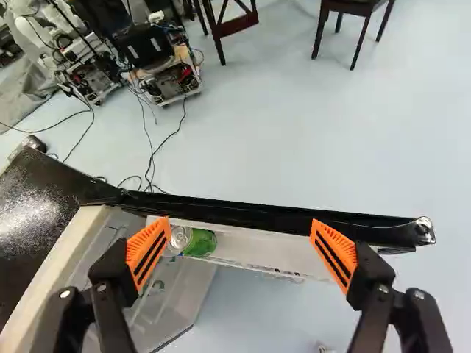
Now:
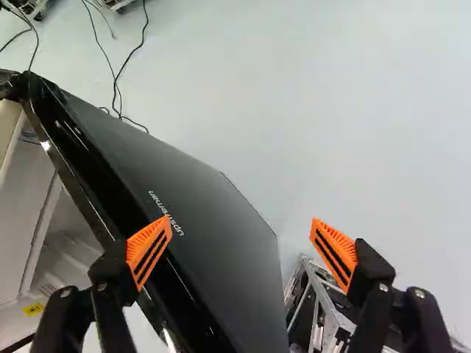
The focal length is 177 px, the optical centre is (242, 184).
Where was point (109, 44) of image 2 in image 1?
[152, 129]
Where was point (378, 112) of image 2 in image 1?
[379, 193]
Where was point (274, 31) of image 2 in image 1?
[282, 127]
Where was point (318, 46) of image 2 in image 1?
[319, 139]
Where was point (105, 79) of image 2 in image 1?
[144, 154]
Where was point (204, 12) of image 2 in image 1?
[229, 112]
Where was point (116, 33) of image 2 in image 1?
[159, 121]
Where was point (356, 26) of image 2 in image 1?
[349, 124]
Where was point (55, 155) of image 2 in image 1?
hidden
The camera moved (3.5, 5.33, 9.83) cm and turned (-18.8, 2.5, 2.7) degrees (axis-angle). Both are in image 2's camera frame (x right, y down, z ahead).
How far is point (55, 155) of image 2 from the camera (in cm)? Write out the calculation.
Same point in image 1: hidden, so can't triangulate
Estimated depth: about 21.5 cm
